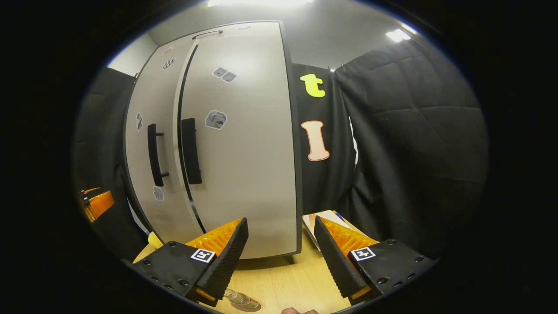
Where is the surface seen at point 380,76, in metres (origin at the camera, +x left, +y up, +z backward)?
(-0.599, 0.567, -0.517)

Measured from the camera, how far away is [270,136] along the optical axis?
0.295m

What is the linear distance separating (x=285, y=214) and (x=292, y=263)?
1.173 feet

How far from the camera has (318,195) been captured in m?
0.911

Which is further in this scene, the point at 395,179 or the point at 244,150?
the point at 395,179

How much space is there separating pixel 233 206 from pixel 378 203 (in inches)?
34.56

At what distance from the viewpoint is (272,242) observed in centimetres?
34.8

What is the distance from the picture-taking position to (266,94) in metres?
0.277

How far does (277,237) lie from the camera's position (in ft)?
1.144

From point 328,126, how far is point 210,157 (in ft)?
2.836

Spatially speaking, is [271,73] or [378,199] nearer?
[271,73]

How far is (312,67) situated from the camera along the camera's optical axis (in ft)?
3.051

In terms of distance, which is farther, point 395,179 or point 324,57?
point 324,57

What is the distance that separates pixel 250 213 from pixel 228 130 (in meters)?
0.221

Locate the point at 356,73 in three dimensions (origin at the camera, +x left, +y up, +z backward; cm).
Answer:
(-55.2, 71.0, -70.5)

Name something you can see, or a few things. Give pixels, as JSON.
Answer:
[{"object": "table", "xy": [283, 278]}]

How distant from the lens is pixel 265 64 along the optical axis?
0.263 meters

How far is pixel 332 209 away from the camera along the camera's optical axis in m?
0.944
